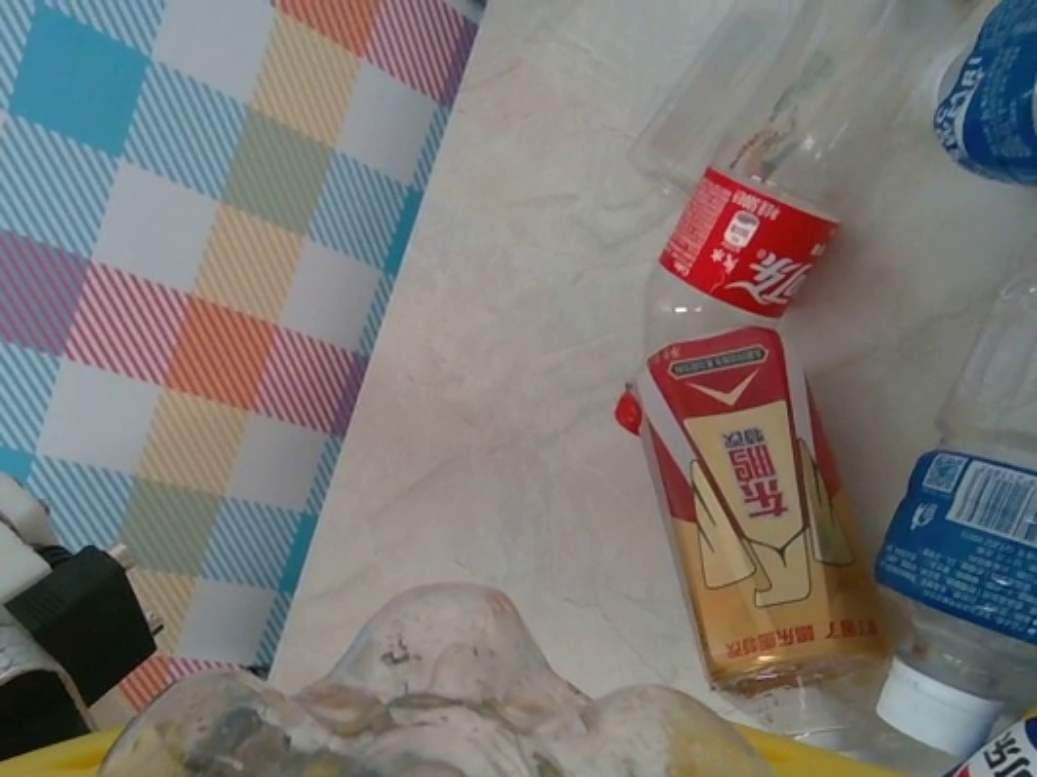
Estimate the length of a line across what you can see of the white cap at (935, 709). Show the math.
True size ≈ 1.9 cm
Edges: (922, 740), (946, 687)
Size in pixels = √((946 − 922)² + (740 − 687)²) = 58 px
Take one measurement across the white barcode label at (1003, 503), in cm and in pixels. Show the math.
True size ≈ 1.8 cm
Edges: (995, 532), (1014, 471)
Size in pixels = √((1014 − 995)² + (532 − 471)²) = 64 px
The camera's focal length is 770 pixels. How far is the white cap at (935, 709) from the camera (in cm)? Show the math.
Distance from the camera = focal length × true size ÷ size in pixels = 770 × 1.9 ÷ 58 = 25.2 cm
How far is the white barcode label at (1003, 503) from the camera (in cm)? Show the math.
Distance from the camera = focal length × true size ÷ size in pixels = 770 × 1.8 ÷ 64 = 21.7 cm
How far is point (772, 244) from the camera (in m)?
0.315
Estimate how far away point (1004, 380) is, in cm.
22.6
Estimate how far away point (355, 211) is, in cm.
74.5
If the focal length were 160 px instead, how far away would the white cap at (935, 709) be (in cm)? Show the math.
Distance from the camera = focal length × true size ÷ size in pixels = 160 × 1.9 ÷ 58 = 5.2 cm
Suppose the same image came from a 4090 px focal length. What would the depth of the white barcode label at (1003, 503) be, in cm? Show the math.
Distance from the camera = focal length × true size ÷ size in pixels = 4090 × 1.8 ÷ 64 = 115.0 cm
